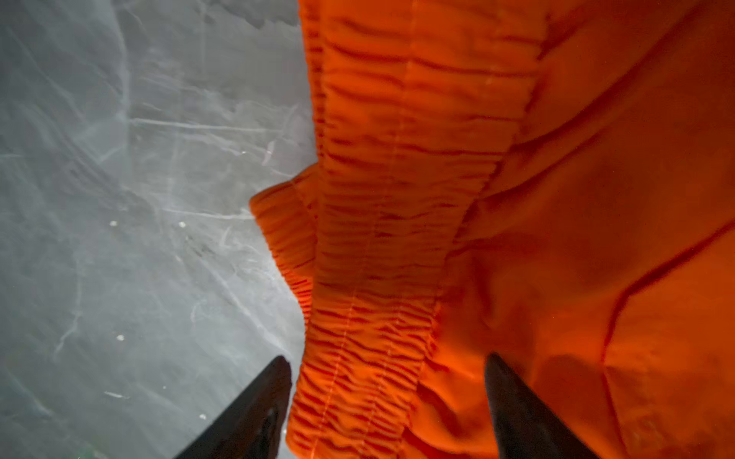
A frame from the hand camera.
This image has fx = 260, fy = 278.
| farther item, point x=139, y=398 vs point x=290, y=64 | point x=139, y=398 |
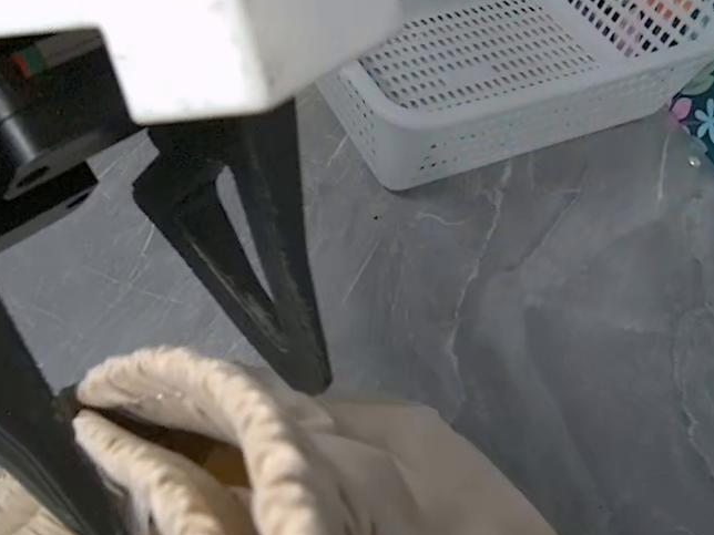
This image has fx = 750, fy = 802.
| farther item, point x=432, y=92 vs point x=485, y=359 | point x=432, y=92 |
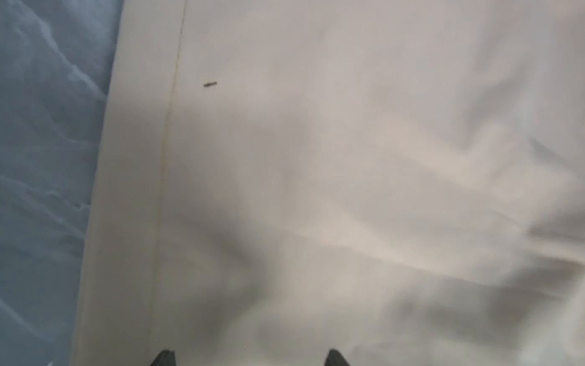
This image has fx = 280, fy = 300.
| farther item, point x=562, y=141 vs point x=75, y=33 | point x=562, y=141 |
